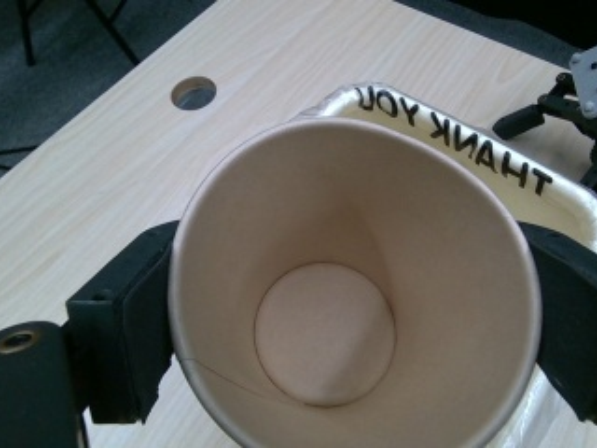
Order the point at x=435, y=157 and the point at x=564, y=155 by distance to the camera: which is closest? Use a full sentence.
Comparing the point at x=435, y=157 with the point at x=564, y=155, the nearer to the camera is the point at x=435, y=157.

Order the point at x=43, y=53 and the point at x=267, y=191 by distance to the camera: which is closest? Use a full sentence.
Comparing the point at x=43, y=53 with the point at x=267, y=191, the nearer to the camera is the point at x=267, y=191.

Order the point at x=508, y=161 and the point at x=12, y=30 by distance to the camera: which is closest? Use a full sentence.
Comparing the point at x=508, y=161 with the point at x=12, y=30, the nearer to the camera is the point at x=508, y=161.

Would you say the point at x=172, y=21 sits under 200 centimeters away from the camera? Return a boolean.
True

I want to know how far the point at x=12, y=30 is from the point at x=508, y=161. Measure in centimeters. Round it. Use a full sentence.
Measured in 3D, the distance from the point at x=12, y=30 to the point at x=508, y=161 is 191 centimeters.

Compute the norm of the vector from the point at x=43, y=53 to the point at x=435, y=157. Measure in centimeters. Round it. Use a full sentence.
The straight-line distance between the point at x=43, y=53 and the point at x=435, y=157 is 178 centimeters.

